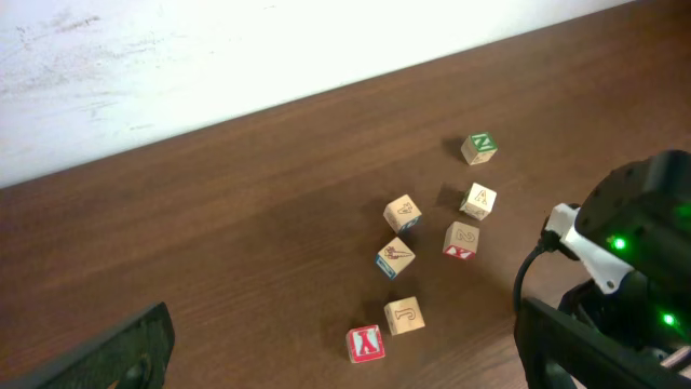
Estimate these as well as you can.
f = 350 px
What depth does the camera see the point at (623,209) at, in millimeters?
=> Approx. 200 mm
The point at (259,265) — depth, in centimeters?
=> Approx. 39.8 cm
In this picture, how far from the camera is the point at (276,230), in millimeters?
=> Approx. 418 mm
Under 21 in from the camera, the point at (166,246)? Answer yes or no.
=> Yes
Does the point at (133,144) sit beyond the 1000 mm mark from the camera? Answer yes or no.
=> No
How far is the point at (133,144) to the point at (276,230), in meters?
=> Approx. 0.229 m
